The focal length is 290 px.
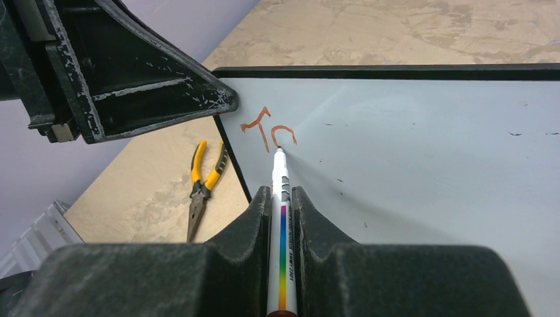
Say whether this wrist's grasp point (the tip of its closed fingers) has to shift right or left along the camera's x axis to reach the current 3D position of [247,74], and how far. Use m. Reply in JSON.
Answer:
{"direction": "left", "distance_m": 0.020}

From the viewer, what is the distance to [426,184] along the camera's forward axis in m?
0.168

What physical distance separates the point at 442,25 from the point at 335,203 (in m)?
0.392

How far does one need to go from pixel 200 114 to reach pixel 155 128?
2.7cm

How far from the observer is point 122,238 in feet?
1.385

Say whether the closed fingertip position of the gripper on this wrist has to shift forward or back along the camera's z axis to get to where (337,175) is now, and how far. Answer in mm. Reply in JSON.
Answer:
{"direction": "forward", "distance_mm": 47}

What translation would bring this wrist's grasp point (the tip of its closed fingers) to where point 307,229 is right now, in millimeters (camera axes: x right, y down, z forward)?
(9, -3, -51)

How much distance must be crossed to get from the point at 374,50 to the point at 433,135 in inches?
14.17

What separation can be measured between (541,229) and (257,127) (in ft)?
0.574

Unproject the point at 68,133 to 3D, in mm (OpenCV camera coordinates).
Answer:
(-104, -14, 135)

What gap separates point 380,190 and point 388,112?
0.060 m

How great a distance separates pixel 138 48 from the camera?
147 millimetres

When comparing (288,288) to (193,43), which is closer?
(288,288)

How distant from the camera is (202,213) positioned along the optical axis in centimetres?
39.5

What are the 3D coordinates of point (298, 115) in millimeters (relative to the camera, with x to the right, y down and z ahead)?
(8, -28, 175)

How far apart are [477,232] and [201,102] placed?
187 mm

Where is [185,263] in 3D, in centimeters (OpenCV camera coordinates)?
(-1.3, 1.3, 3.7)

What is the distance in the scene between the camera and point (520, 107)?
0.122 metres

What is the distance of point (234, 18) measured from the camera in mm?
645

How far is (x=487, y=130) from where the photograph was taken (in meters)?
0.134

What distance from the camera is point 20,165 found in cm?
44.7

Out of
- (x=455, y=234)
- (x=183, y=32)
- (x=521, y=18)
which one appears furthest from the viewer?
(x=183, y=32)

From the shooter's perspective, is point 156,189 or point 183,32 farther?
point 183,32

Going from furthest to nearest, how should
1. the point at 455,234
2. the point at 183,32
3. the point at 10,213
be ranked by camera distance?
1. the point at 183,32
2. the point at 10,213
3. the point at 455,234

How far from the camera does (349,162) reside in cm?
18.3

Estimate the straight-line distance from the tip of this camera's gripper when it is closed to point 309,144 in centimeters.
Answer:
5.7

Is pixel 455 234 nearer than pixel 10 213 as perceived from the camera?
Yes
